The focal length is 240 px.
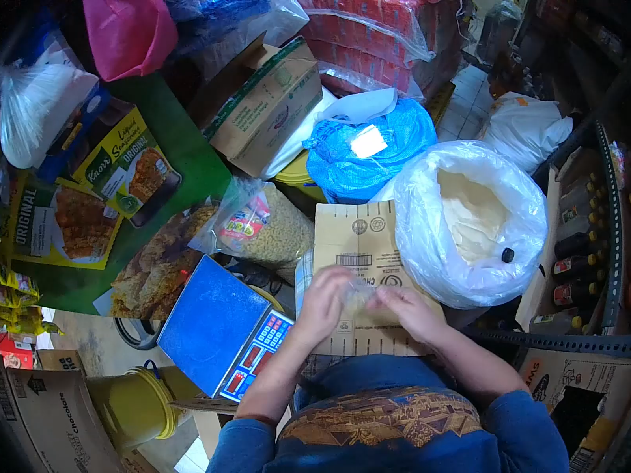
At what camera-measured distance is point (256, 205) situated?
632mm

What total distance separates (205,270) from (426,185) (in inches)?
21.69

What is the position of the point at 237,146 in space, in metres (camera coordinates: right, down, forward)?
(-0.180, -0.205, 0.507)

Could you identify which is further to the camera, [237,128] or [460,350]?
[237,128]

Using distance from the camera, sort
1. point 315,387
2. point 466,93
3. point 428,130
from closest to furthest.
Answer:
point 315,387 < point 428,130 < point 466,93

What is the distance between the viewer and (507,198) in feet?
1.304

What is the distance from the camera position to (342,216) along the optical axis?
0.540 m

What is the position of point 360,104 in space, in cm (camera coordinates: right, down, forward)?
(11.0, -33.3, 53.9)

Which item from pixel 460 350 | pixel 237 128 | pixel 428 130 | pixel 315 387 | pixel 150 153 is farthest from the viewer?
pixel 428 130

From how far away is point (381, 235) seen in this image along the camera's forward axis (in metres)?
0.499

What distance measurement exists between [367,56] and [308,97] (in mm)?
205

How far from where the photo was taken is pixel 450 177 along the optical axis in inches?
20.61

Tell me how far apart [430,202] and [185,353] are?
0.667 m

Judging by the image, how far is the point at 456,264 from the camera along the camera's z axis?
0.407 meters

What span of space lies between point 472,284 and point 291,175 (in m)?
0.589

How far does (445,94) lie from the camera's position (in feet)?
2.945

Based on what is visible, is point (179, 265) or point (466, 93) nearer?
point (179, 265)

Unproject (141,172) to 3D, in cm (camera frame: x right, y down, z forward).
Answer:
(-30.6, -11.4, 33.6)

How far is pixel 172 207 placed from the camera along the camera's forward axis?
0.447 m

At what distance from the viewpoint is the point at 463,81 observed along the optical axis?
1.252m

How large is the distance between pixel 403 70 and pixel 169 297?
88.3cm

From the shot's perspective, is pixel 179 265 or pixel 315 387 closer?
pixel 315 387

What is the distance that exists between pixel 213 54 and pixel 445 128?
1184 millimetres
